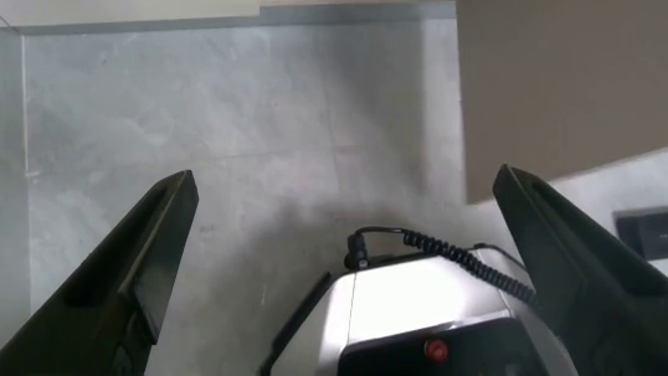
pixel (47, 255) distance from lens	64 centimeters
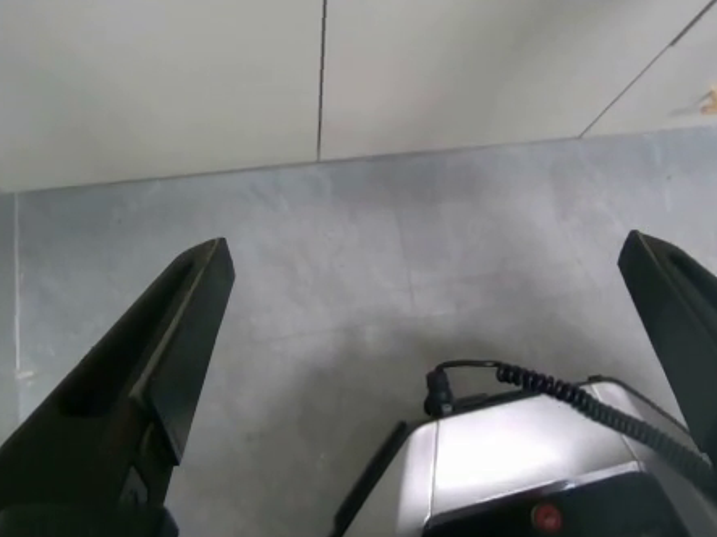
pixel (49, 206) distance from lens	75 centimeters
